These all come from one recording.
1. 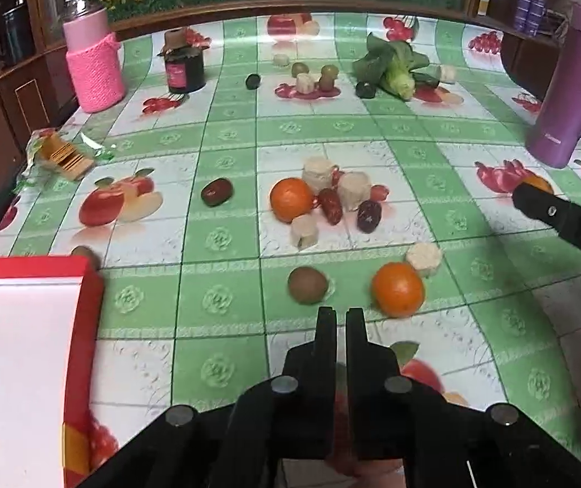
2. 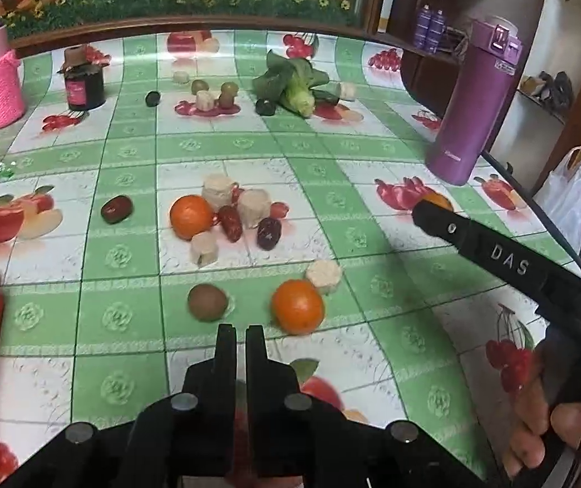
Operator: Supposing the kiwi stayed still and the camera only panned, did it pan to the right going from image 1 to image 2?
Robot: yes
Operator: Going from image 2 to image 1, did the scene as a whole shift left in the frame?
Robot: no
